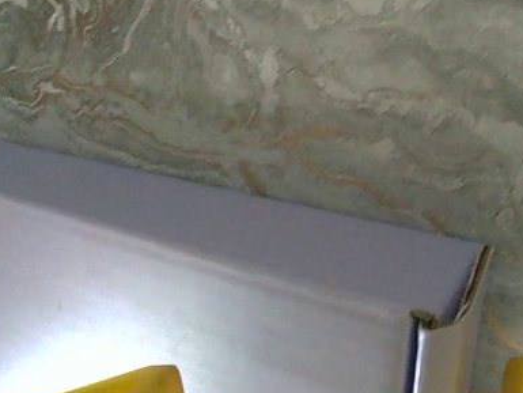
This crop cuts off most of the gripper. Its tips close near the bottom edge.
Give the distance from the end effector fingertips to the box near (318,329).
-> 1.1 centimetres
